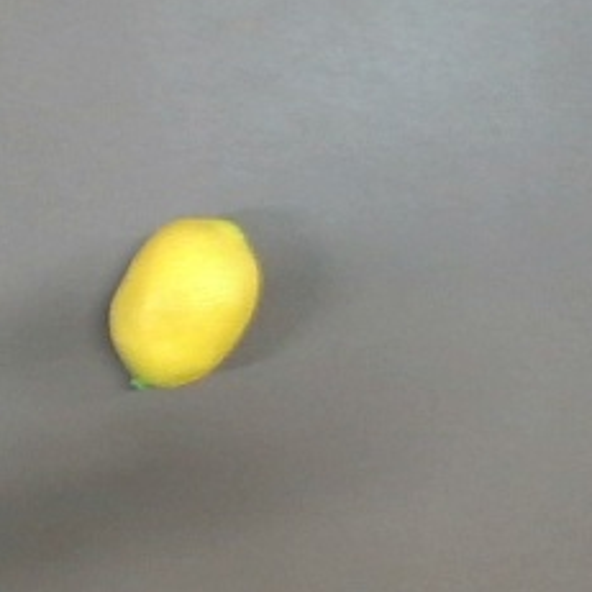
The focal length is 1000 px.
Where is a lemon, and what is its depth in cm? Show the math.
Pixel: (190, 290)
Edge pixels: (185, 219), (185, 383)
Size in pixels = 383 − 219 = 164 px
Physical size ≈ 7.7 cm
Distance from the camera = focal length × physical size / size in pixels = 1000 × 7.7 / 164 = 47.0 cm
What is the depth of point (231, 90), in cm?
49.9
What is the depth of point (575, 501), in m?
0.529
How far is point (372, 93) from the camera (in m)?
0.502
